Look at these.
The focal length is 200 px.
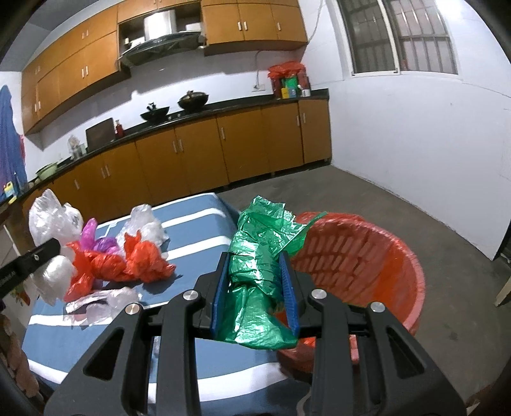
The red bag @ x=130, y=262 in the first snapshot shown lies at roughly 0.8 feet from the camera.
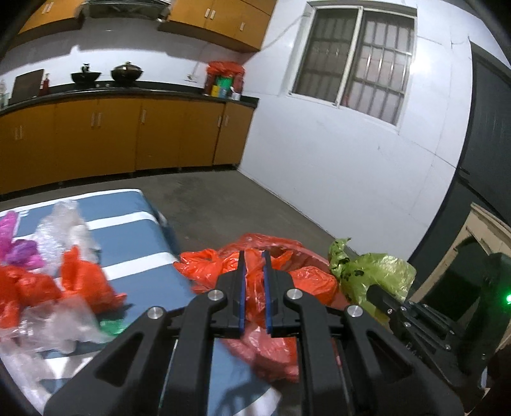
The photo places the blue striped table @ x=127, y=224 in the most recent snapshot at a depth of 1.1 feet.
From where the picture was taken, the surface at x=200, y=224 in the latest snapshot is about 4.0 feet away.
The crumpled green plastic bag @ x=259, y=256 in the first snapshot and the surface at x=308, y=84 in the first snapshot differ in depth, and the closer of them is the crumpled green plastic bag @ x=259, y=256 in the first snapshot.
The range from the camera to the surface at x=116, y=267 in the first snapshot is 0.9 feet.
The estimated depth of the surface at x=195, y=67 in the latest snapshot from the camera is 5.6 feet.
